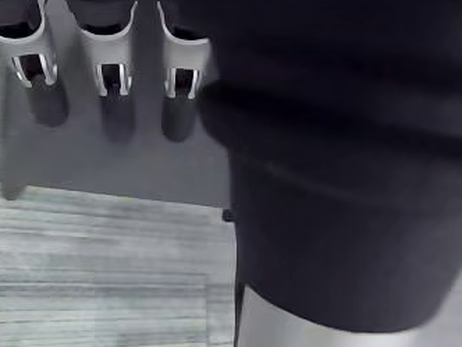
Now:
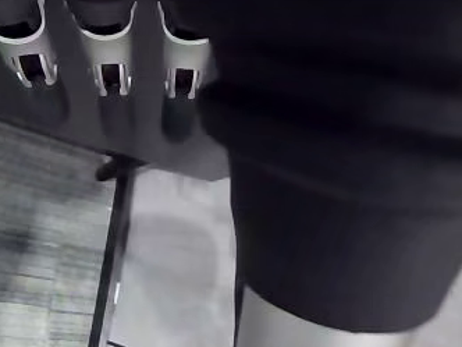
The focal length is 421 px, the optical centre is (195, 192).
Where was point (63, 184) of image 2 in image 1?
[202, 235]
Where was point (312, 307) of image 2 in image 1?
on the gripper
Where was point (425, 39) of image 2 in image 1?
on the gripper
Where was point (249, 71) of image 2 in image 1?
on the gripper
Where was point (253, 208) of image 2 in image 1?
on the gripper
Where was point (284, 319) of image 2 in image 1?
on the gripper
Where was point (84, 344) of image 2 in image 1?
out of view
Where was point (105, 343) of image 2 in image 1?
out of view
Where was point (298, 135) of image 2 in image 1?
on the gripper
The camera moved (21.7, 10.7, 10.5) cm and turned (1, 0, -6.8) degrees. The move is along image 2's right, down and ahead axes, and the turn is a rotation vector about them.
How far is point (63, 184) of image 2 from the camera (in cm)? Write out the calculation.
Same point in image 1: (202, 235)
Lens distortion: small
Without the rotation = (202, 235) rotated by (-1, 0, 6.8) degrees = (196, 243)
Disparity in x = 196 - 63 = 133 px
Pixels from centre = 196 - 195 = 1 px
Depth = (focal length * move right - pixels from centre * move ahead) / disparity = (421 * 21.7 - 1 * 10.5) / 133 = (9135.7 - 10.5) / 133 = 9125.2 / 133 = 68.6 cm
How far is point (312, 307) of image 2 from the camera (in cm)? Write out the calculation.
Same point in image 1: it moves with the camera, so can't triangulate
Depth ~ 6.6 cm
